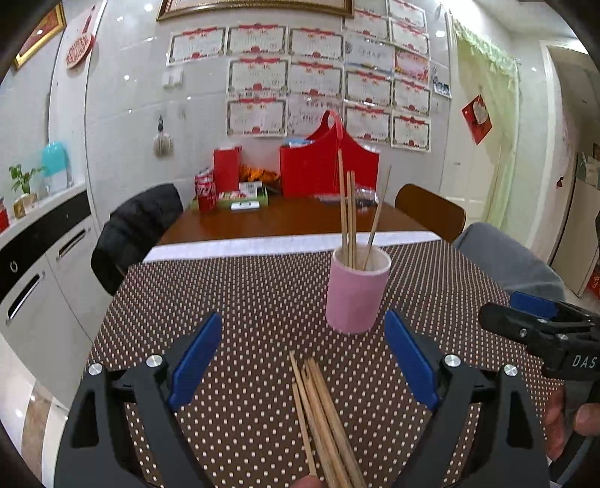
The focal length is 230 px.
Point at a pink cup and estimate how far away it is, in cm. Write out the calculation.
Location: (355, 294)
Edges: (328, 286), (383, 292)
Span in the image = √((383 - 328)² + (292 - 286)²) = 55 px
Real span ≈ 7.5 cm
Distance from the camera = focal length × real span / span in the image = 230 × 7.5 / 55 = 31.4 cm
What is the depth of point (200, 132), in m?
0.882
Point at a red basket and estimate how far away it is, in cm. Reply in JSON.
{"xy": [309, 168], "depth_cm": 87.5}
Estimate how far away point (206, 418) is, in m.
0.192
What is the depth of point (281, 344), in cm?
29.9
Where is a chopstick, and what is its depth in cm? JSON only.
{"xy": [369, 244], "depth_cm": 32.7}
